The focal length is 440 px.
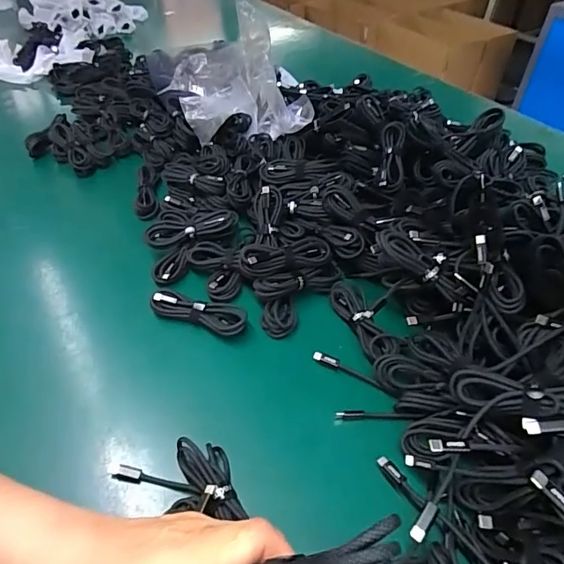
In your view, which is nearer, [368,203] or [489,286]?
[489,286]

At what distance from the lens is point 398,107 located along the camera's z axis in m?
0.625

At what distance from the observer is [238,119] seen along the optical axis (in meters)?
0.675

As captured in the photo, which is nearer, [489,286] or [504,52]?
[489,286]

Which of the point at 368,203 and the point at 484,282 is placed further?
the point at 368,203

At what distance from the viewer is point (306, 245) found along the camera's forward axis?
0.515 m

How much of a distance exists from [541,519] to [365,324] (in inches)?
8.55

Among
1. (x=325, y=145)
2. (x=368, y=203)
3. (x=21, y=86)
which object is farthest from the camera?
(x=21, y=86)

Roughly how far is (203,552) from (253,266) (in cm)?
30.9

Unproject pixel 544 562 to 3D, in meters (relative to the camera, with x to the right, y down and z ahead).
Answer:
(0.164, 0.175, 0.283)

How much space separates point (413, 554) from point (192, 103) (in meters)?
0.683

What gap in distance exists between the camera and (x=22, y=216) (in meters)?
0.808

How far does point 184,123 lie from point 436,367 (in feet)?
1.778

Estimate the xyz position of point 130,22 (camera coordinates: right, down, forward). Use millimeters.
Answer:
(-420, -718, 1187)

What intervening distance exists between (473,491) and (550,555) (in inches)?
2.76

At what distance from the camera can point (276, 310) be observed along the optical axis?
1.585 feet

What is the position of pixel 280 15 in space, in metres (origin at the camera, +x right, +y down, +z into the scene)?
(-0.005, -0.792, 1.271)

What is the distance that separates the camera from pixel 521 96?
2.158 meters

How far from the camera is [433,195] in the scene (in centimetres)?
51.6

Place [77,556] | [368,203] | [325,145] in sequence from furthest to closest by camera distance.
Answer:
[325,145], [368,203], [77,556]

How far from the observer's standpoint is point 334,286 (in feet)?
1.656

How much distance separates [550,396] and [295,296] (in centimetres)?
26.9

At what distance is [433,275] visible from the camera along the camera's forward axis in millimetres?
418
